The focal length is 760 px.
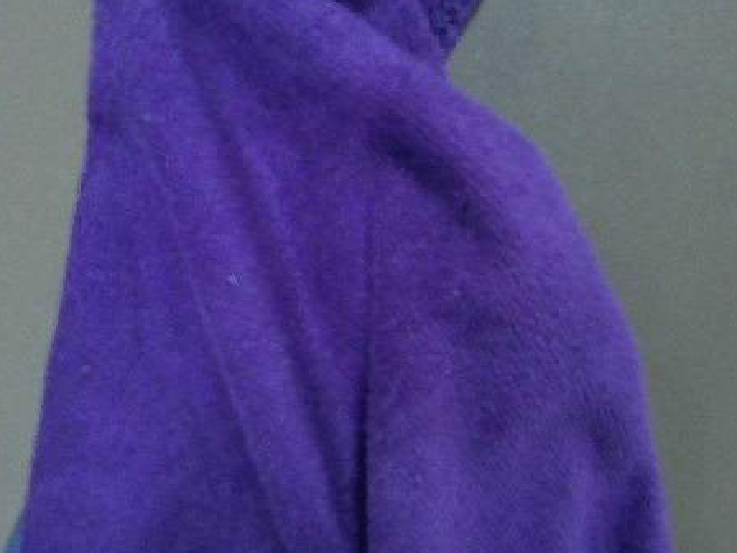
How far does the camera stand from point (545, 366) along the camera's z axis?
0.129 m

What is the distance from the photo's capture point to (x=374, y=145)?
138 millimetres

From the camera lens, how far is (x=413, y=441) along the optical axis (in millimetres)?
130

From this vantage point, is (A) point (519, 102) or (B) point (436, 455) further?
(A) point (519, 102)

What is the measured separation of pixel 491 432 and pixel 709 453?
5.4cm

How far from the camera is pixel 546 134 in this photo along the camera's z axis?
0.503ft

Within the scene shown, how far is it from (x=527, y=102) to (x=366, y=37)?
36mm

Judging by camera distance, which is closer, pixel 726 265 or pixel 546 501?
pixel 546 501

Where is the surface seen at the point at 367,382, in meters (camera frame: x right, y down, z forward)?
(0.000, 0.019, 0.133)

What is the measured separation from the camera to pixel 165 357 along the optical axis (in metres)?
0.142

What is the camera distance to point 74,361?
0.476ft

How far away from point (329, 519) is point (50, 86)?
0.101 meters

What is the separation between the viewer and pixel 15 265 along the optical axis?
6.11 inches

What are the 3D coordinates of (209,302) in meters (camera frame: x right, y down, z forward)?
(-0.029, 0.005, 0.139)

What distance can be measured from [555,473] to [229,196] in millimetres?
76

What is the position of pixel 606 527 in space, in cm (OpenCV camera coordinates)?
(4.2, 4.4, 13.1)

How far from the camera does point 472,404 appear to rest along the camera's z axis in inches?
5.14

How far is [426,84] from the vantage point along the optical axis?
0.452 feet

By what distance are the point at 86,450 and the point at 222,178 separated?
56mm
